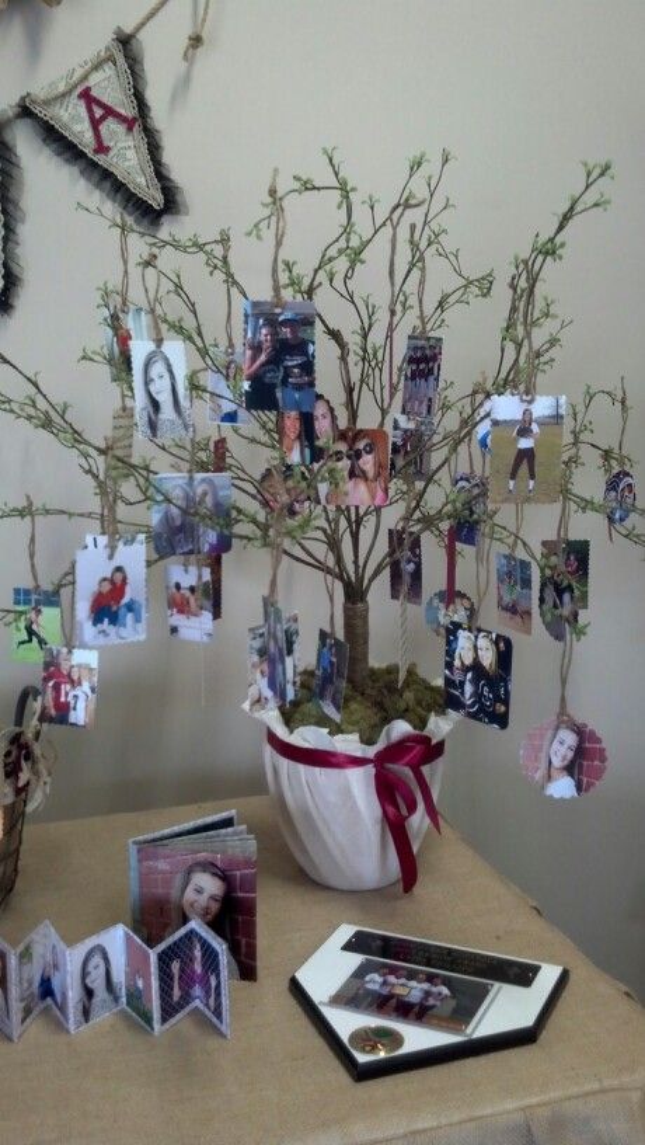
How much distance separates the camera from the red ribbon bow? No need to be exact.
Roughly 1.6 m.
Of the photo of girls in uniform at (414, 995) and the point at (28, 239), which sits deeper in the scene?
The point at (28, 239).
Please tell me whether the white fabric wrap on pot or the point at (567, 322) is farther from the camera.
The point at (567, 322).
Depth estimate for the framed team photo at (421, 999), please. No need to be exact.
Roughly 1.5 m.
